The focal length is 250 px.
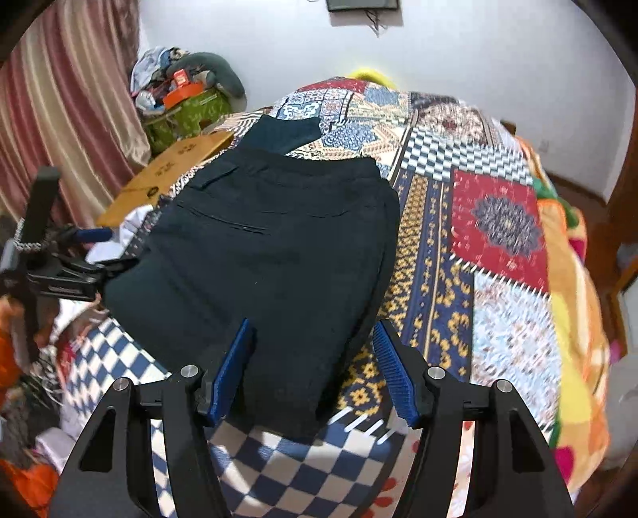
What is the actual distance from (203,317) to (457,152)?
463 millimetres

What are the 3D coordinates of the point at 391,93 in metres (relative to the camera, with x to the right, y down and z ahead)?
(0.249, -0.529, 0.596)

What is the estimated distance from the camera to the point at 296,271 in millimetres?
153

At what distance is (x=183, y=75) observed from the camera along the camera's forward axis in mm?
1047

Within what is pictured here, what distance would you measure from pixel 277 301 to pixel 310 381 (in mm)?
52

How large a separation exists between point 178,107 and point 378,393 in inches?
67.06

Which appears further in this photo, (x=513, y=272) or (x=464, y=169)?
(x=464, y=169)

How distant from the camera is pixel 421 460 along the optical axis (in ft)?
0.134

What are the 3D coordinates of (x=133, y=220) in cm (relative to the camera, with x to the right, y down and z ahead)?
(-43.5, -10.7, 47.9)

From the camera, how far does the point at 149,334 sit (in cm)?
12.9

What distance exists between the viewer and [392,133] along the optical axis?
383mm

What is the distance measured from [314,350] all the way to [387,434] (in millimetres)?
64

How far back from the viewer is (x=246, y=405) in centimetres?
9.9

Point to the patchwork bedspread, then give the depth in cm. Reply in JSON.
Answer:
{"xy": [495, 222], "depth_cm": 26.8}

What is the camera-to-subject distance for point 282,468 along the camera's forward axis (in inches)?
3.31

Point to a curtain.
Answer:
[60,119]

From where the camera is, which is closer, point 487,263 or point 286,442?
point 286,442

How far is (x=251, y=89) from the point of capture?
1.376 metres

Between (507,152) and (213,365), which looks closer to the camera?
(213,365)
